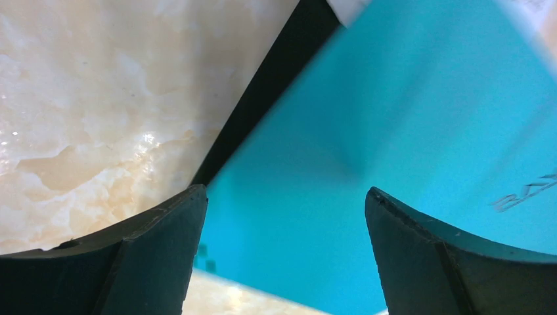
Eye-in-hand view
closer to viewer the spot at pixel (506, 248) vs the teal cover @ (394, 131) ... spot at pixel (506, 248)
the spot at pixel (479, 107) depth (centimeters) ... 21.9
estimated depth of the spot at pixel (127, 50) (centimeters) ... 16.2
dist the spot at pixel (432, 173) to the teal cover @ (394, 131) (centimeters) ... 5.1
the spot at pixel (309, 230) / the spot at pixel (377, 109) distance (centimeters) ... 10.9
viewer distance to the spot at pixel (377, 109) (centimeters) ... 20.5
the spot at pixel (284, 103) depth (centimeters) ... 19.9
the spot at pixel (432, 173) distance from lens (centimeters) ... 22.7
